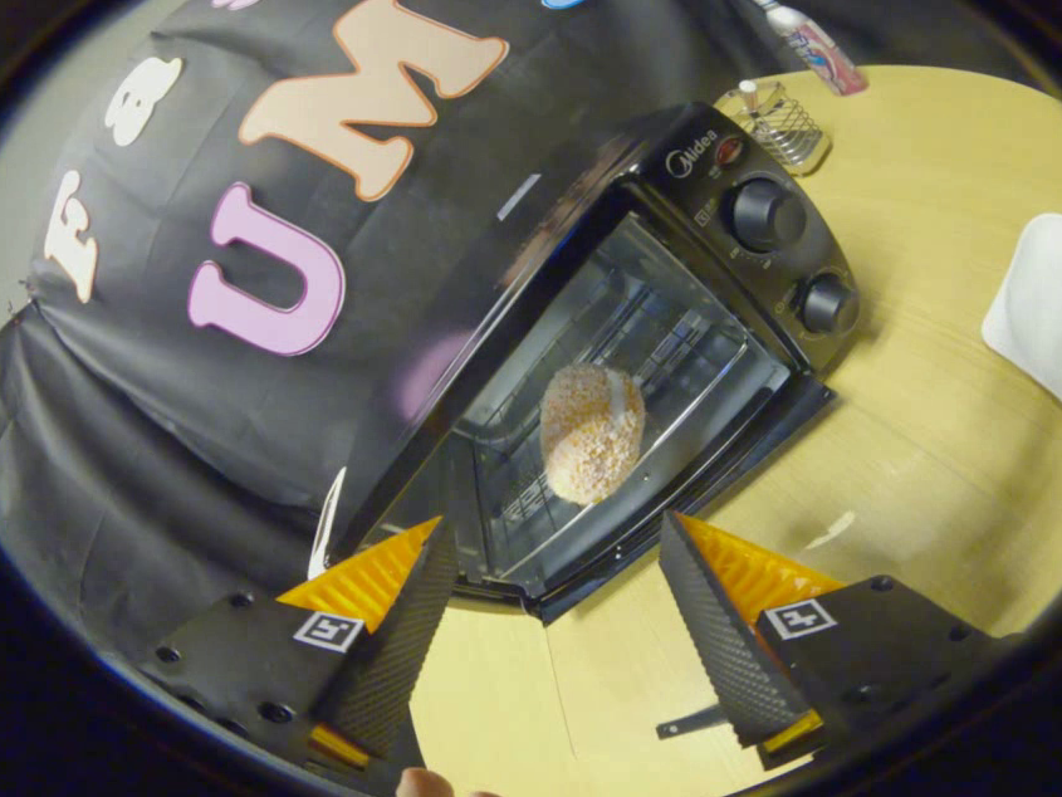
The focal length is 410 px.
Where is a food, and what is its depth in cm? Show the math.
Pixel: (591, 414)
Endpoints: (541, 434), (641, 434)
Size in the image = 641 - 541 = 100 px
Actual size ≈ 5.0 cm
Depth = focal length · actual size / size in the image = 410 · 5.0 / 100 = 20.5 cm
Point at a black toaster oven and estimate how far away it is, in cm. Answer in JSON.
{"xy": [680, 228], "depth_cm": 15.0}
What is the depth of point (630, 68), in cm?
49.4
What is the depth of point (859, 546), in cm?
15.7
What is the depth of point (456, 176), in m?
0.54
